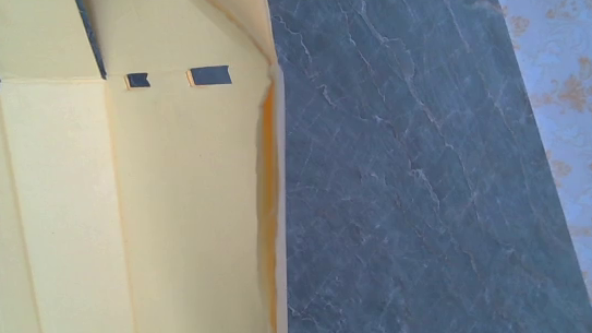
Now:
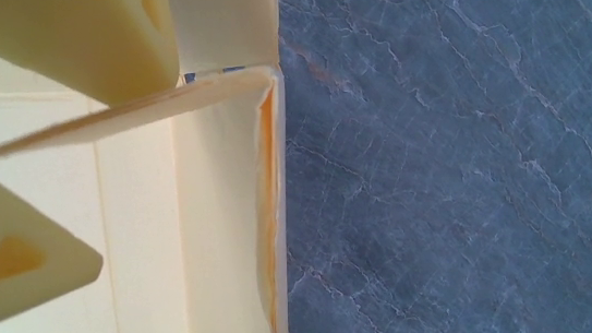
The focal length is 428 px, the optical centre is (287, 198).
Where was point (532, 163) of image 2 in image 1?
[419, 171]
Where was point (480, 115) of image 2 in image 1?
[378, 120]
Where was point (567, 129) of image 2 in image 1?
[446, 144]
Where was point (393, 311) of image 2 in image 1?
[289, 311]
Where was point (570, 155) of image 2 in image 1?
[448, 168]
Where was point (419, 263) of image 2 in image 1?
[316, 262]
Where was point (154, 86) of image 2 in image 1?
moved
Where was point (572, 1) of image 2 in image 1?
[455, 32]
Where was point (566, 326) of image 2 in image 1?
[438, 325]
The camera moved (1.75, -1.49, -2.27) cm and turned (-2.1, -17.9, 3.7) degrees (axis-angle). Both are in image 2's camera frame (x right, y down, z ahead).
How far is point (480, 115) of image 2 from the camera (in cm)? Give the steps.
Same point in image 1: (378, 120)
Lens distortion: small
With the camera's turn undone = (378, 120) rotated by (2.1, 17.9, -3.7) degrees = (528, 81)
Shift in x = 528 - 480 = 48 px
Pixels from centre = 528 - 287 = 241 px
Depth = (focal length * move right - pixels from centre * move ahead) / shift = (428 * 1.75 - 241 * (-2.27)) / 48 = (749 - (-547.07)) / 48 = 1296.07 / 48 = 27.0 cm
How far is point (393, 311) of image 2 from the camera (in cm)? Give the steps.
Same point in image 1: (289, 311)
Lens distortion: small
With the camera's turn undone = (289, 311) rotated by (2.1, 17.9, -3.7) degrees = (434, 295)
Shift in x = 434 - 393 = 41 px
Pixels from centre = 434 - 287 = 147 px
Depth = (focal length * move right - pixels from centre * move ahead) / shift = (428 * 1.75 - 147 * (-2.27)) / 41 = (749 - (-333.69)) / 41 = 1082.69 / 41 = 26.4 cm
